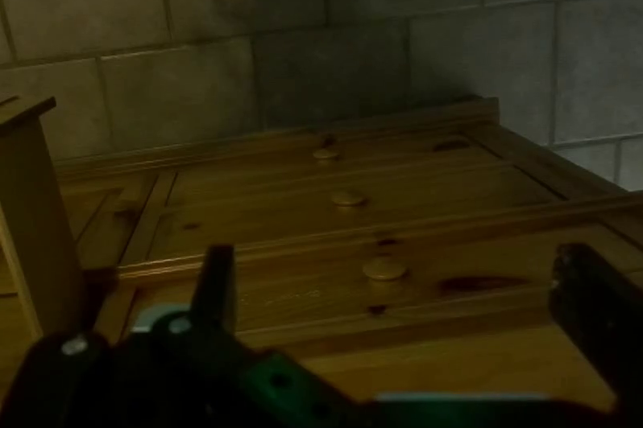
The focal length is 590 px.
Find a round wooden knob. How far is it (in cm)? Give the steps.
Location: (383, 269)
Edge pixels: (362, 268), (407, 268)
Apparent size = 407 − 362 = 45 px
Physical size ≈ 4.5 cm
Depth = focal length × physical size / apparent size = 590 × 4.5 / 45 = 59.0 cm
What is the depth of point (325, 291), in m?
0.596
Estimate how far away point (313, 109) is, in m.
1.225
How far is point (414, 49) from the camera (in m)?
1.202
